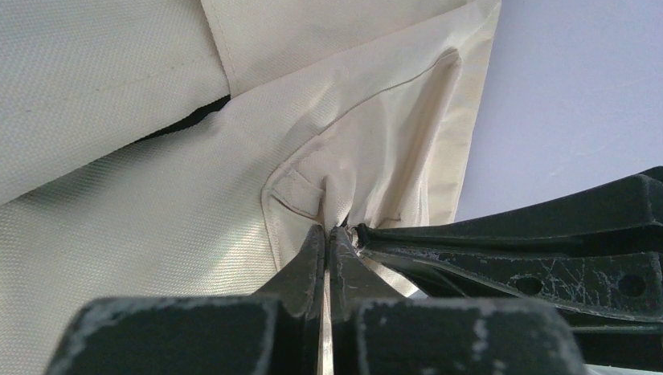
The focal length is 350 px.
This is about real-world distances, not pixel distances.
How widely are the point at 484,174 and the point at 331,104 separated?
0.65 m

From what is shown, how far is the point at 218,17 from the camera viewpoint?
0.12 m

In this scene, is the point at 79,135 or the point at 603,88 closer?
the point at 79,135

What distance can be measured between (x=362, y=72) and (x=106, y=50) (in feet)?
0.36

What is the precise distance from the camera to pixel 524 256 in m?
0.15

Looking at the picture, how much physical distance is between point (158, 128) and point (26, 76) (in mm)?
32

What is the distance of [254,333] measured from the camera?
0.03 m

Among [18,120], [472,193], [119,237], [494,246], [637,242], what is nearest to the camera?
[18,120]

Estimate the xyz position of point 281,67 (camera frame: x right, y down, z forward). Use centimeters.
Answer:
(-2.1, -5.0, 14.4)

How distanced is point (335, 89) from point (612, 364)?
16.4cm

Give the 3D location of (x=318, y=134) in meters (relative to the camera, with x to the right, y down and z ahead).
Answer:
(-0.006, -0.024, 0.160)

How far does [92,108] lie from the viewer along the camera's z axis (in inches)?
3.64

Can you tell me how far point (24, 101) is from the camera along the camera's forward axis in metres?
0.08

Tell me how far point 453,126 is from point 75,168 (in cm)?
26.7

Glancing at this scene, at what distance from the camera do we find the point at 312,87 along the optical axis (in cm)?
14.9

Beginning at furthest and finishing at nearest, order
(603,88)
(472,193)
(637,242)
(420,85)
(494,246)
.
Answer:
(472,193)
(603,88)
(420,85)
(494,246)
(637,242)

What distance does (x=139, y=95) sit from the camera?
102mm

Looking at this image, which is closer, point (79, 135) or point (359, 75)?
point (79, 135)

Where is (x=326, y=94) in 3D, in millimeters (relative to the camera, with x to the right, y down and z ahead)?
(-2, -42, 156)

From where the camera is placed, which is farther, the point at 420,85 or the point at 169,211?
the point at 420,85

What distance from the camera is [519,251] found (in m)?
0.15

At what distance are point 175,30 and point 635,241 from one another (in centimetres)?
17.9

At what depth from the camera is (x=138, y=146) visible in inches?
4.24
